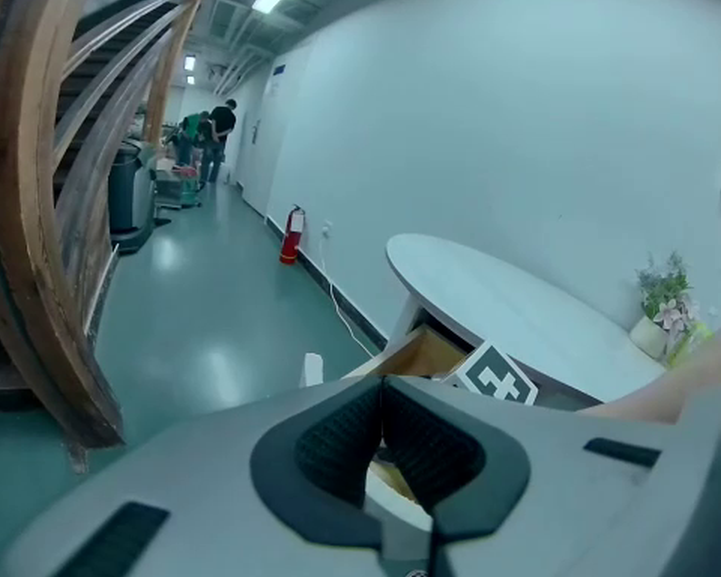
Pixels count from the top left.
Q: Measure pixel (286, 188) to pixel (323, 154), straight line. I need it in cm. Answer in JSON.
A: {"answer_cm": 70.4}
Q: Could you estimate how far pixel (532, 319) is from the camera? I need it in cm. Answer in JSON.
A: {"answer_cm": 32.7}
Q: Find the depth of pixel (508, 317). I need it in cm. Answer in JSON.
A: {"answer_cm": 30.1}
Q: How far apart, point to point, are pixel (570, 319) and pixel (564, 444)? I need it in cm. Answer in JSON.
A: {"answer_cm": 53.0}
